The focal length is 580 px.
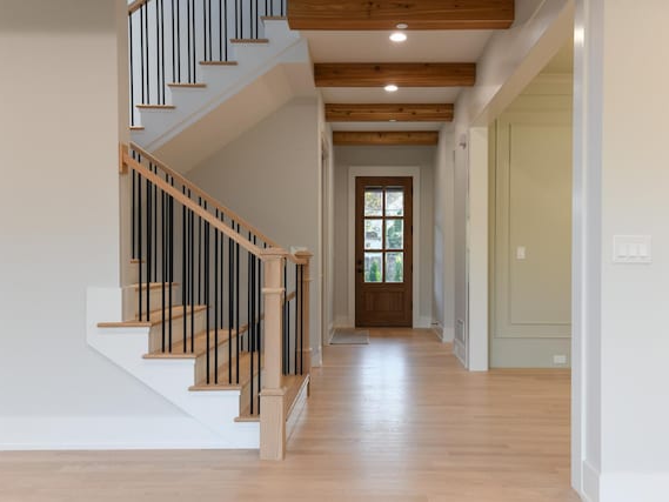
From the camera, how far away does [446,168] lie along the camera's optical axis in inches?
295

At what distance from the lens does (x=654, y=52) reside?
2.41 m

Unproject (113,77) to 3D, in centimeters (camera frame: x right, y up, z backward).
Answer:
(-123, 97, -320)

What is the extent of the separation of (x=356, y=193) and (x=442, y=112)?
249 cm

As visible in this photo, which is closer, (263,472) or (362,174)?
(263,472)

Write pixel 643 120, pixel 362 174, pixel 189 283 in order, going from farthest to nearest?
pixel 362 174, pixel 189 283, pixel 643 120

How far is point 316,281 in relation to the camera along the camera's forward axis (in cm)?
581

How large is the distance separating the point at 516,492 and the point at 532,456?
523 mm

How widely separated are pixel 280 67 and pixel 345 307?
4.84 m

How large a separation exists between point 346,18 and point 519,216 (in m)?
2.57

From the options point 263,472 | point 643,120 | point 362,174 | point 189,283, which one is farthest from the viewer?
point 362,174

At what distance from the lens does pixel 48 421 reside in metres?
3.23

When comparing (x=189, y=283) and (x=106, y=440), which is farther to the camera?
(x=189, y=283)

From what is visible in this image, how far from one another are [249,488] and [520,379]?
3129mm

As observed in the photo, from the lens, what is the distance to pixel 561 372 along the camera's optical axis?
5.37 meters

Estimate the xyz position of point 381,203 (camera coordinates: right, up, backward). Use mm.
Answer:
(725, 725, -8916)

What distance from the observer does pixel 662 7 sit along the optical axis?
7.86ft

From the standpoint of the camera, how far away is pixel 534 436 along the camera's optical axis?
3.50 m

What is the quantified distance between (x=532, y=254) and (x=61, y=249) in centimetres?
408

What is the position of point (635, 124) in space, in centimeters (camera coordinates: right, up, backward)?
(125, 53, -241)

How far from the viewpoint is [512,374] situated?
527cm

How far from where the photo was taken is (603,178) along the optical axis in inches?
95.1
